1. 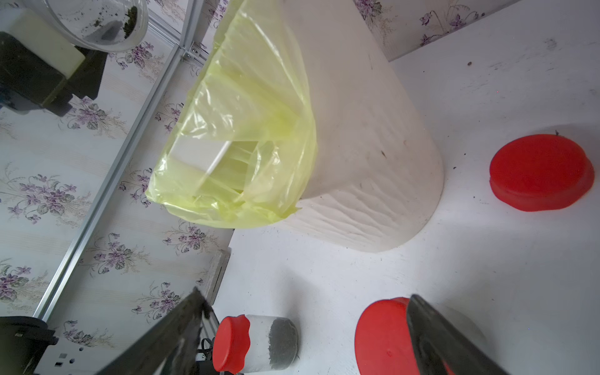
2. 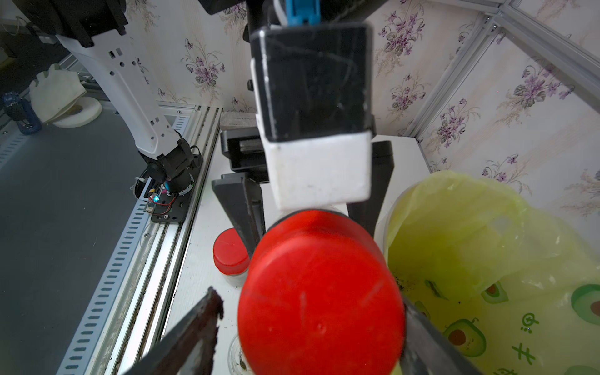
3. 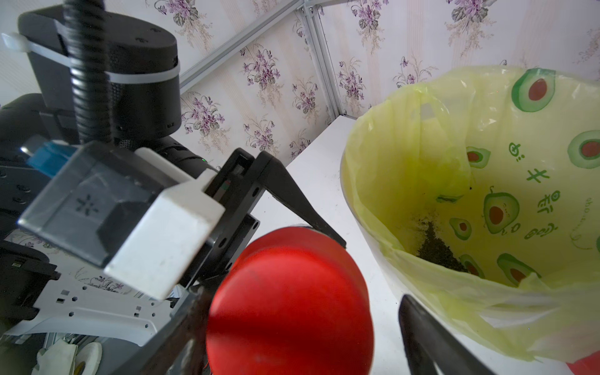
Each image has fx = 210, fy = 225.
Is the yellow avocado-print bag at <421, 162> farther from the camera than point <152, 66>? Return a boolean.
true
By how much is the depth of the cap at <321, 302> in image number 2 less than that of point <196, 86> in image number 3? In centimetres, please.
50.4
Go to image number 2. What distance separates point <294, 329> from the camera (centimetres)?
7.1
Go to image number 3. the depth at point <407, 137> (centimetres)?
33.1
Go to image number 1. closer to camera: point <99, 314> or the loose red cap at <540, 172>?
loose red cap at <540, 172>
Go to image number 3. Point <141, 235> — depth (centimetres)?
6.9
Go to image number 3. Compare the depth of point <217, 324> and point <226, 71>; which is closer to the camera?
point <217, 324>
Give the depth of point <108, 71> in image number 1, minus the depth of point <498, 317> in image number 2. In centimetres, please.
30.8
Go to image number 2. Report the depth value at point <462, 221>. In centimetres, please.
31.7
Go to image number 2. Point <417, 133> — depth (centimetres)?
80.6
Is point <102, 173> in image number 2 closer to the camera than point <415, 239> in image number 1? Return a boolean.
false
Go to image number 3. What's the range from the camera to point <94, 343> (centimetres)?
61.3
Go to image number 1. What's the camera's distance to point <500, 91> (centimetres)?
28.0
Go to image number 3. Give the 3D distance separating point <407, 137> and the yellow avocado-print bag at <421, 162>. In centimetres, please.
5.8
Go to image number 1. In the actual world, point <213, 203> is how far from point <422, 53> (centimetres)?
47.0
